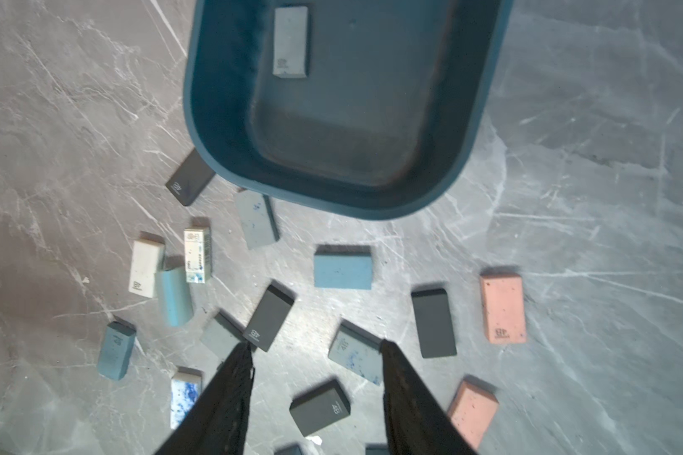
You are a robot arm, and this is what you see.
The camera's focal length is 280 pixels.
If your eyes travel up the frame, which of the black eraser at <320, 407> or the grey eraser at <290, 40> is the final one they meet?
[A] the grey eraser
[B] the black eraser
A
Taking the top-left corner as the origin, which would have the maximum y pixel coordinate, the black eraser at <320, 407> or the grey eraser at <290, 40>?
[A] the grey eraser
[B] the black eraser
B
